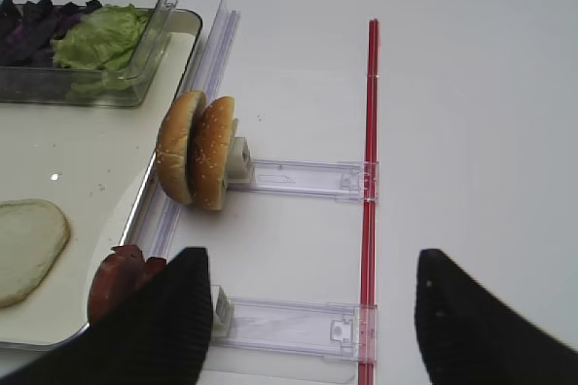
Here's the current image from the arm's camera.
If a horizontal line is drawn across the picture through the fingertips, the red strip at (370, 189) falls above it.
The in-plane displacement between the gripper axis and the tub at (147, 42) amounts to 16 cm to the left and 0 cm up.
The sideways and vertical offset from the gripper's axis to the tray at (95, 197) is 18 cm to the left and 11 cm down.
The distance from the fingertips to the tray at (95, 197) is 34 cm.
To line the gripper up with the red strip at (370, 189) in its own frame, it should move 5 cm to the right and 10 cm down.
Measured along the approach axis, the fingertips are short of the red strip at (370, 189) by 27 cm.
